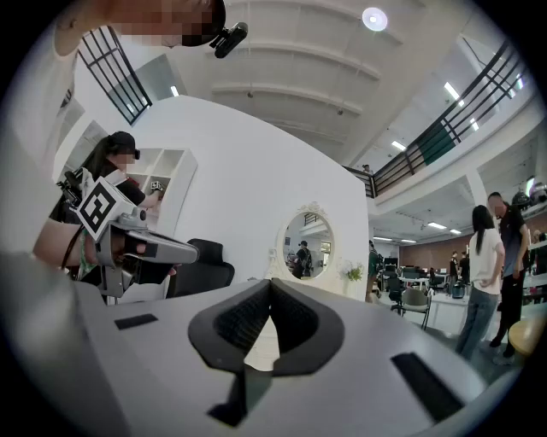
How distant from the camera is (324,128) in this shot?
3.91 m

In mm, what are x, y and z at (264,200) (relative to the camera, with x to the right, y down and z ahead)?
(-91, -146, 1153)

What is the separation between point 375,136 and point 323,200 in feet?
12.58

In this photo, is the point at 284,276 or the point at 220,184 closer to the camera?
the point at 284,276

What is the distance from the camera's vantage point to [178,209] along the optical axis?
1014 mm

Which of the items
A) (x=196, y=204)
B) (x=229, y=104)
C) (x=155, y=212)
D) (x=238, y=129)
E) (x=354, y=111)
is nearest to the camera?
(x=155, y=212)

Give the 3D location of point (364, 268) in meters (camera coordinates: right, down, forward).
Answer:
(0.855, 0.498, 1.034)

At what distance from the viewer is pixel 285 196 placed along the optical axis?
116.4cm

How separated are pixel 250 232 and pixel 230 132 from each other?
1.20m

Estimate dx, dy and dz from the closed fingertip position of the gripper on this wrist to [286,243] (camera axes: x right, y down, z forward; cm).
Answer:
(10.5, 17.0, 92.3)

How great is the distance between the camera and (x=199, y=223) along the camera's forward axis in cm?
105.5

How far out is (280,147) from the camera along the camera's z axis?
4.309ft

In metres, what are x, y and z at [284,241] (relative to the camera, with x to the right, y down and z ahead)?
(0.076, 0.198, 1.013)

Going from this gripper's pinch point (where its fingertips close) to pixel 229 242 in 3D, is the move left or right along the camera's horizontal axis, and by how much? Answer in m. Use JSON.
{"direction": "left", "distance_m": 0.376}

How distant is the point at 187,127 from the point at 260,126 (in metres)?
0.98

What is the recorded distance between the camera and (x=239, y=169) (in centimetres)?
121.4

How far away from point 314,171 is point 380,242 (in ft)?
16.31

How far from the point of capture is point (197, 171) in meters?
1.17

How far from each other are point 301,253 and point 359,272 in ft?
1.68

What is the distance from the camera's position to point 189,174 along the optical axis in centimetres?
108.4

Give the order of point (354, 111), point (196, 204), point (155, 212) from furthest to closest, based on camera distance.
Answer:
1. point (354, 111)
2. point (196, 204)
3. point (155, 212)

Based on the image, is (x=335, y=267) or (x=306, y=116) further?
(x=306, y=116)

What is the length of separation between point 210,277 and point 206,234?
376mm

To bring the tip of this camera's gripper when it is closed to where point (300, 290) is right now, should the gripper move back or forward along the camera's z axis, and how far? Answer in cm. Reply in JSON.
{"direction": "back", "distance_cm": 2.2}

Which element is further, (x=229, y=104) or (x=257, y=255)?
(x=229, y=104)

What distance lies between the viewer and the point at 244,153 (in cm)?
126.4

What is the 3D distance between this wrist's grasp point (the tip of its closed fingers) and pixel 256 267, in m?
0.99
